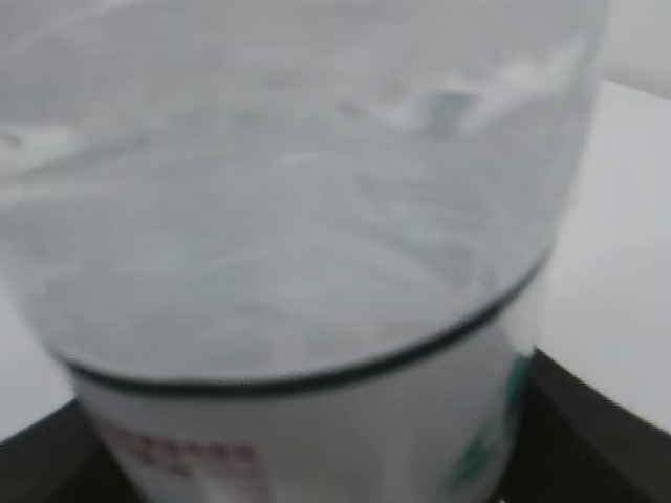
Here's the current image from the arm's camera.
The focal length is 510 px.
Need depth of pixel [553, 462] from the camera. No need to be exact.

It's about 7 cm away.

Seen from the camera, which is farther off, pixel [19, 331] or pixel [546, 422]?

Probably pixel [19, 331].

Pick the farther one: pixel [632, 94] or pixel [578, 339].

Pixel [632, 94] is deeper.

